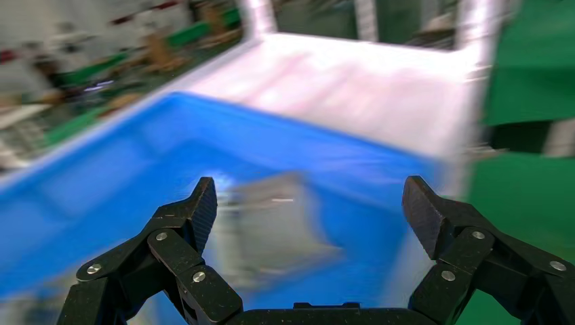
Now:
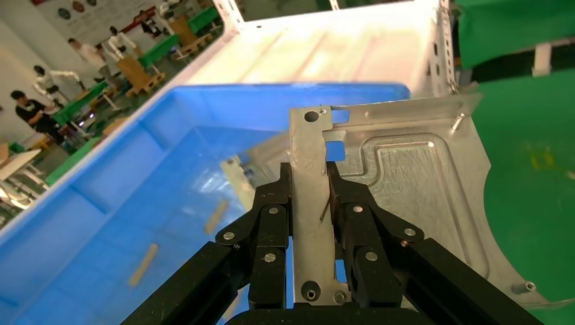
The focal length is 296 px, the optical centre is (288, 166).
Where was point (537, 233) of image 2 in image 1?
out of view
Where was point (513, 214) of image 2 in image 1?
out of view
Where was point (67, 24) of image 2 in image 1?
out of view
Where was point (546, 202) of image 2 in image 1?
out of view
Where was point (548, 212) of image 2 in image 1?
out of view
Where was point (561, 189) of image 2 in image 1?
out of view
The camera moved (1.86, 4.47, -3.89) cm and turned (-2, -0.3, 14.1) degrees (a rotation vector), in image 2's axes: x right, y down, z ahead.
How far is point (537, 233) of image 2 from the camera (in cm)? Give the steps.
Same point in image 1: out of view, so can't triangulate
Depth by eye ≈ 41.6 cm
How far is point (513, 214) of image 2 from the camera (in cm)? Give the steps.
Same point in image 1: out of view, so can't triangulate
Depth by eye ≈ 44.7 cm
